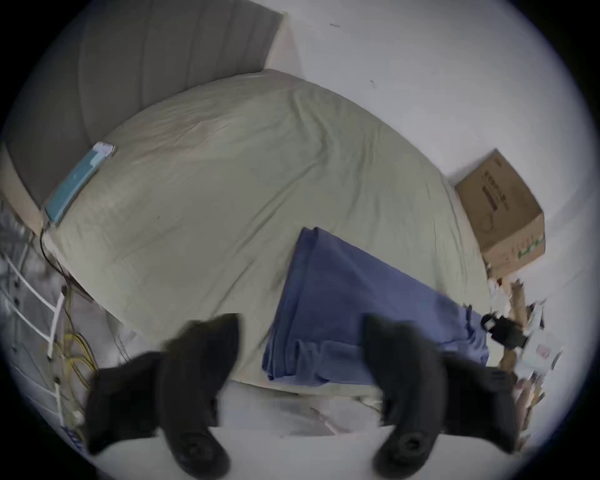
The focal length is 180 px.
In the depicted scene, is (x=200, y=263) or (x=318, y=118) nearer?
(x=200, y=263)

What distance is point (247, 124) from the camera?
0.319m

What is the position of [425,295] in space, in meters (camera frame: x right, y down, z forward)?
(0.237, 0.104, 0.275)

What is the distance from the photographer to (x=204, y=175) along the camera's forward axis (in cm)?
22.3

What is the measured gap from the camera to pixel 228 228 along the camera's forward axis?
20.1 cm

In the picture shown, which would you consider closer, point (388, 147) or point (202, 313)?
point (202, 313)

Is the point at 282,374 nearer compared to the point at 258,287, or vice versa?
the point at 282,374

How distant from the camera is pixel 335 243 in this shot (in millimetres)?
244

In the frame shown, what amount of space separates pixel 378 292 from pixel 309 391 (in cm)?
16.4

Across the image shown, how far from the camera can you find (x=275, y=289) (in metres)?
0.189

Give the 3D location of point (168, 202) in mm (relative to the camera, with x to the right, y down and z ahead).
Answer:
(-168, -49, 183)

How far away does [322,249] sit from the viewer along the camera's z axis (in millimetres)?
231

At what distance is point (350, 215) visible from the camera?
29.2cm

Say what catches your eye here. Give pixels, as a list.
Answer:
- shirt [357,312]

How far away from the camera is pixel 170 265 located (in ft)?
0.510

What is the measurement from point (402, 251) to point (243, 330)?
302 millimetres

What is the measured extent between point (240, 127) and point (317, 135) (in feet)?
0.622

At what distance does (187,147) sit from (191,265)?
0.691ft
